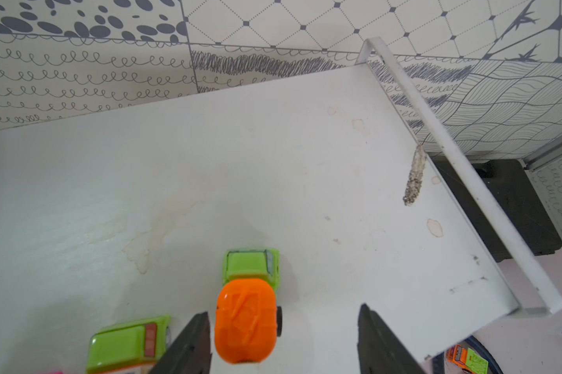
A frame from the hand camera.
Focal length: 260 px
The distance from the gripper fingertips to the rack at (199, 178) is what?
Roughly 0.103m.

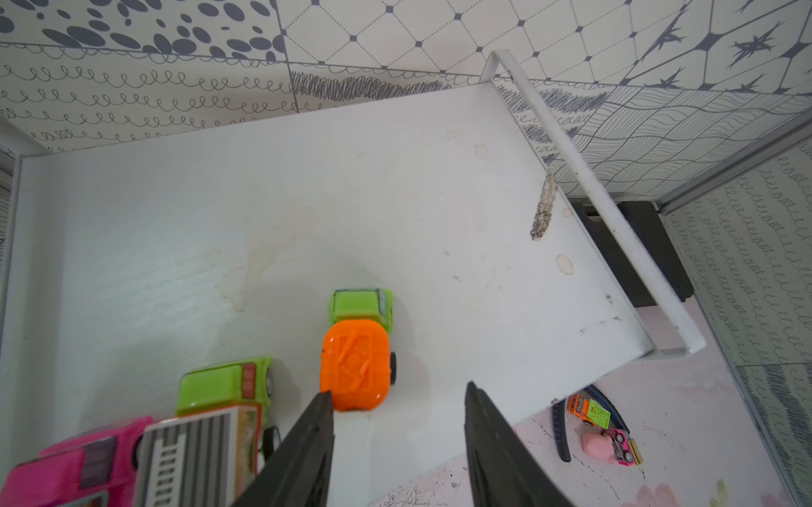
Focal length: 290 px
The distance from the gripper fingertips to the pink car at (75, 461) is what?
Roughly 0.100m.

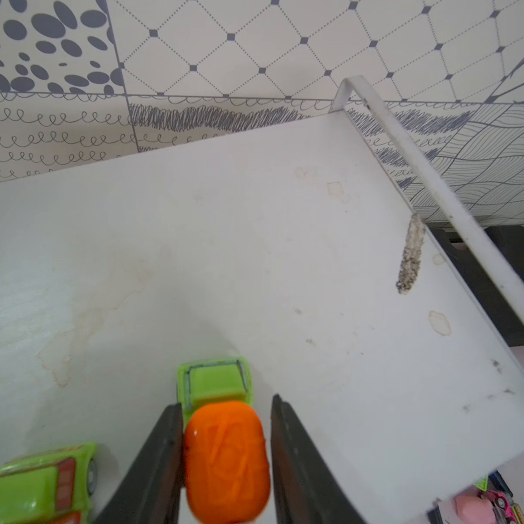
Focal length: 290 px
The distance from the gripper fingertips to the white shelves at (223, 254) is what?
Roughly 0.077m.

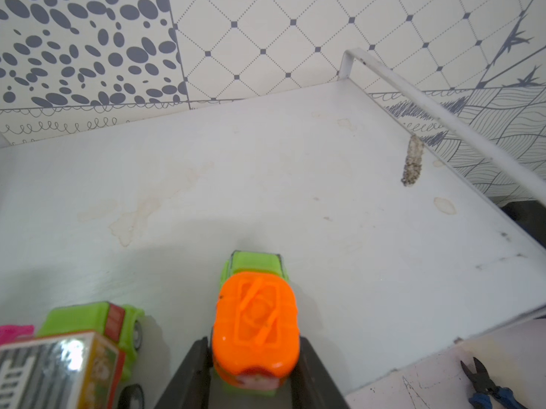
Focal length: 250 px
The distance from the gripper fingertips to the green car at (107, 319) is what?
Roughly 0.052m.

